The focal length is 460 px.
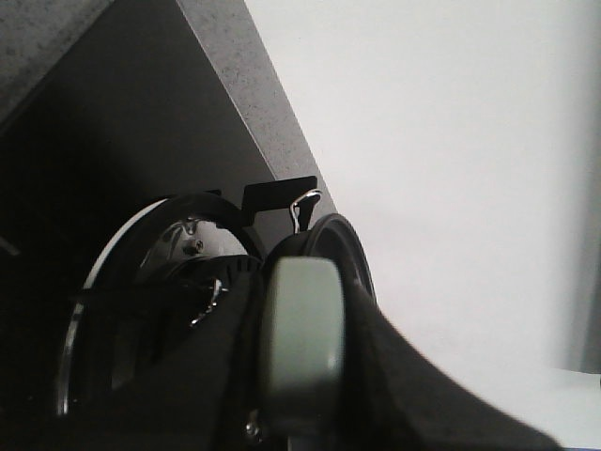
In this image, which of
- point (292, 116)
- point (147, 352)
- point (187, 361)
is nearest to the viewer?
point (187, 361)

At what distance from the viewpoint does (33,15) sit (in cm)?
18.7

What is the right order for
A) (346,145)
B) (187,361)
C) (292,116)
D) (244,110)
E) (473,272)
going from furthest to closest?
(473,272) > (346,145) > (292,116) > (244,110) > (187,361)

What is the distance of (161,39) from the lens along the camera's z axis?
0.263m

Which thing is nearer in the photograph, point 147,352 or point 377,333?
point 377,333

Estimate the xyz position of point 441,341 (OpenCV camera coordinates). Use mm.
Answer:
(229, 223, 756)

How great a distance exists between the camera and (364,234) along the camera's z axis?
0.582 m

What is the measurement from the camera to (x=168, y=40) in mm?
270

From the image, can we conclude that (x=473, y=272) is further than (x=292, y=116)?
Yes

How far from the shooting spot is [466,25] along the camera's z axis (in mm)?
360

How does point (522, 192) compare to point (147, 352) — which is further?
point (522, 192)

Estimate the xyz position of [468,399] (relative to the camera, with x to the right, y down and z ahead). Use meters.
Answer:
(0.025, 0.029, 0.069)

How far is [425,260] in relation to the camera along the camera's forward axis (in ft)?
1.969

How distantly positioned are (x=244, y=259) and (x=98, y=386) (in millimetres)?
88

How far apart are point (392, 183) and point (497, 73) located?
0.160 metres

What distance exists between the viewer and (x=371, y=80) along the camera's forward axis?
1.350ft

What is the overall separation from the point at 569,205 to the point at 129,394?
0.514 metres

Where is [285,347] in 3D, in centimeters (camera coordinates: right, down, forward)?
(-0.3, 2.8, 9.2)

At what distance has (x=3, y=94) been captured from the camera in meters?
0.171

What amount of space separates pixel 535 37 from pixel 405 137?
0.139 m

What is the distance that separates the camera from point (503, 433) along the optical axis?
6.1cm

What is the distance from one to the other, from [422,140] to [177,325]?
325mm

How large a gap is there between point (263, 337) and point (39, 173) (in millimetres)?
131
